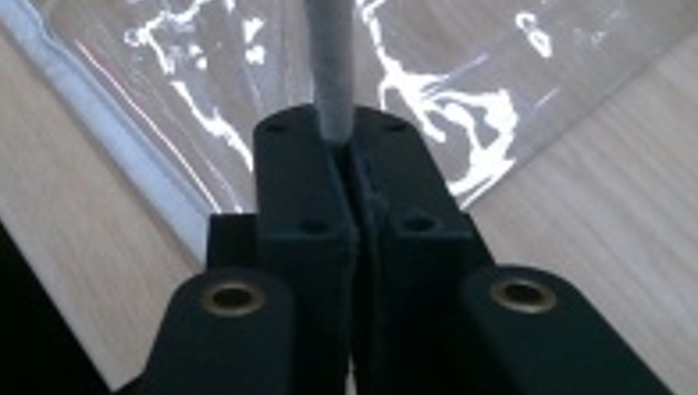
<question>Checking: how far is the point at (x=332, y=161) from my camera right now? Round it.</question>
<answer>4 inches</answer>
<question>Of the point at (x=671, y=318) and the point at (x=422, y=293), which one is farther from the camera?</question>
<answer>the point at (x=671, y=318)</answer>
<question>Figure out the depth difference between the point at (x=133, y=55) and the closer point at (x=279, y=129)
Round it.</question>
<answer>4 inches</answer>
